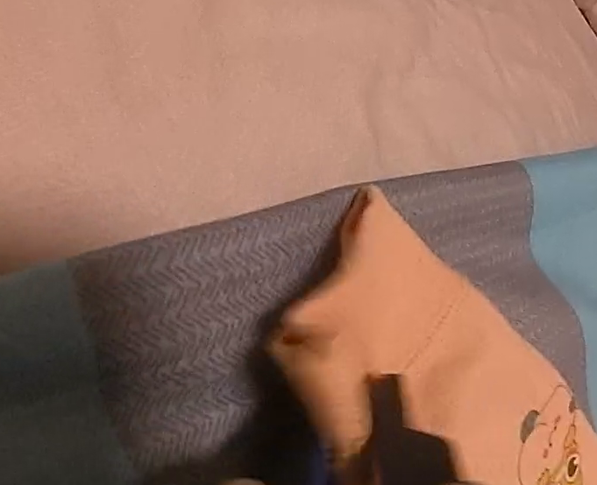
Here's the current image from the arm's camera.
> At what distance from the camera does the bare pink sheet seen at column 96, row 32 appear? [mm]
131 mm.
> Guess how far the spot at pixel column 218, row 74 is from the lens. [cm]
15 cm.
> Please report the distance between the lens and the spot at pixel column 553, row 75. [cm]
34 cm.
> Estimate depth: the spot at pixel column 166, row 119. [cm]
13 cm.
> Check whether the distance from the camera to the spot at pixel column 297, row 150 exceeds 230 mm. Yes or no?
No.
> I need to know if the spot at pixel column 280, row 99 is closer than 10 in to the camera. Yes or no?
Yes.
